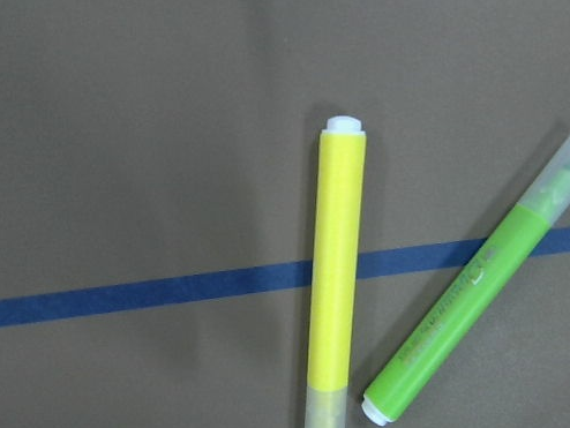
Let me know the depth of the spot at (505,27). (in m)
0.195
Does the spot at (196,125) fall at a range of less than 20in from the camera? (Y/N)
Y
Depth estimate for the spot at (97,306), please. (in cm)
19.9
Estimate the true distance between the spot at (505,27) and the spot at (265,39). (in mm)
88
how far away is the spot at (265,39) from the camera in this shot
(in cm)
19.0
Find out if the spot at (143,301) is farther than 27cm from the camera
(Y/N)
N
